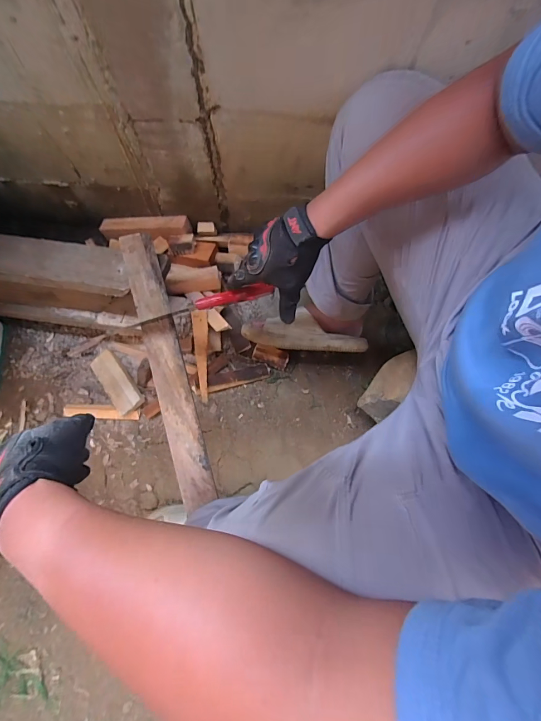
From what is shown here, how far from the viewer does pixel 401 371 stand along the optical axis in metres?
0.72

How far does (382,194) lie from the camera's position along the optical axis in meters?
0.39

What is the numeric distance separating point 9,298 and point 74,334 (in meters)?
0.16

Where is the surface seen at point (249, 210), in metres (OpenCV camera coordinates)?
(-0.051, -0.357, 0.767)

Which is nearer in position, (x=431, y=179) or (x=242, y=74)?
(x=431, y=179)

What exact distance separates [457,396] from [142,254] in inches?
22.47

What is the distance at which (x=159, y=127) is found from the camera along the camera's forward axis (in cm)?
56.2

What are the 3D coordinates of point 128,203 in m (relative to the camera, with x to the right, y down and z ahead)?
(-0.349, -0.387, 0.783)

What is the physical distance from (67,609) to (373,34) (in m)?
0.66

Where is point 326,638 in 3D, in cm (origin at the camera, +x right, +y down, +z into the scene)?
(3.0, 15.5, 21.4)

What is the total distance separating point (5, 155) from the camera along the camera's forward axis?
66.5 cm

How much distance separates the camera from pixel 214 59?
1.475ft

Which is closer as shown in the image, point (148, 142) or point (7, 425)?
point (148, 142)

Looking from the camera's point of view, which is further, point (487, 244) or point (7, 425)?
point (7, 425)

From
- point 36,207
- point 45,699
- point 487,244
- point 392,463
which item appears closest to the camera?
point 392,463

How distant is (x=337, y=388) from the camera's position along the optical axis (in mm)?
849

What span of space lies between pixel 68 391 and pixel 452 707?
88.0cm

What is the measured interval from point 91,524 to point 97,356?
66.6 cm

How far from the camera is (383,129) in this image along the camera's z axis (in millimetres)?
424

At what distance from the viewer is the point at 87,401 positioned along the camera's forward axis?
32.46 inches

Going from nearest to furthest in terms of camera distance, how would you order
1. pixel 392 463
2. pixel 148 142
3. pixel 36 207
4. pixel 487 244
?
pixel 392 463
pixel 487 244
pixel 148 142
pixel 36 207

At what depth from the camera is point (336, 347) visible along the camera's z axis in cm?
77.3

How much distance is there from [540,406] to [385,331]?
0.66 meters
